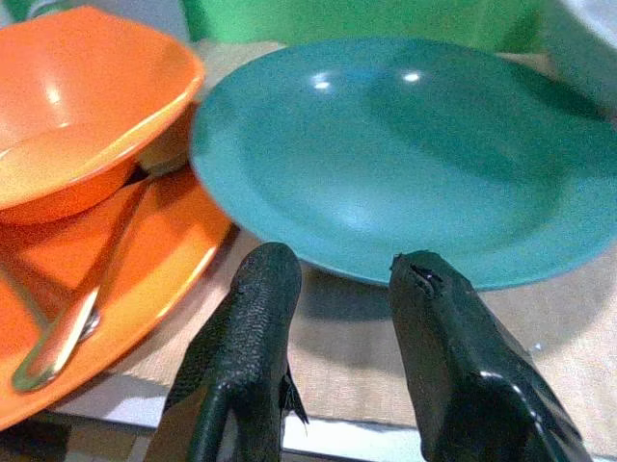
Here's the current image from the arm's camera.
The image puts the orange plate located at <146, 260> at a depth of 19.7 centimetres.
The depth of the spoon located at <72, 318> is 17.2 centimetres.
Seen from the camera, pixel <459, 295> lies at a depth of 7.3 centimetres.
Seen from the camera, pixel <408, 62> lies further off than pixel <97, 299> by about 9.2 centimetres.
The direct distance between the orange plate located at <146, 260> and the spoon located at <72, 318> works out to 4.1 centimetres.
